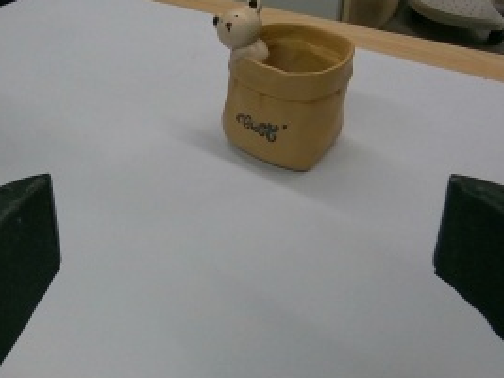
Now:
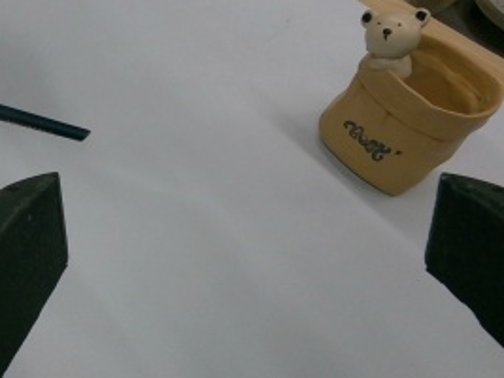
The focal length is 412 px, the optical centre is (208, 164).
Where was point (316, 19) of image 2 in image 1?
[219, 49]
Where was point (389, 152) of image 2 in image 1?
[278, 129]
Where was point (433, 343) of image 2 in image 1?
[359, 289]
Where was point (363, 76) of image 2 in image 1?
[233, 71]
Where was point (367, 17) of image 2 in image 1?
[215, 20]
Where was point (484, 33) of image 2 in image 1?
[429, 31]
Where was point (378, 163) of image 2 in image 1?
[275, 143]
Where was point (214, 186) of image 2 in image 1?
[131, 207]
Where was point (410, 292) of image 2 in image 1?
[331, 249]
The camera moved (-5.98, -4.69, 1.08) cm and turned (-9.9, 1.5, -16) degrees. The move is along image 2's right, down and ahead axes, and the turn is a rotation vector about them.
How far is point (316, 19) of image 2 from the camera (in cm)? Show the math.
Same point in image 1: (219, 49)
Lens distortion: small
Without the rotation = (219, 49) rotated by (9.9, -1.5, 16) degrees = (252, -25)
Parallax in x = 252 - 316 = -64 px
Pixels from centre = 252 - 208 = 44 px
Depth = (focal length × move right - pixels from centre × move ahead) / parallax = (412 × (-5.98) - 44 × 1.08) / (-64) = (-2463.76 - 47.52) / (-64) = -2511.28 / (-64) = 39.2 cm
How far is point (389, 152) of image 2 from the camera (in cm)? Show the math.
Same point in image 1: (278, 129)
Lens distortion: small
Without the rotation = (278, 129) rotated by (9.9, -1.5, 16) degrees = (286, 77)
Parallax in x = 286 - 389 = -103 px
Pixels from centre = 286 - 208 = 78 px
Depth = (focal length × move right - pixels from centre × move ahead) / parallax = (412 × (-5.98) - 78 × 1.08) / (-103) = (-2463.76 - 84.24) / (-103) = -2548 / (-103) = 24.7 cm
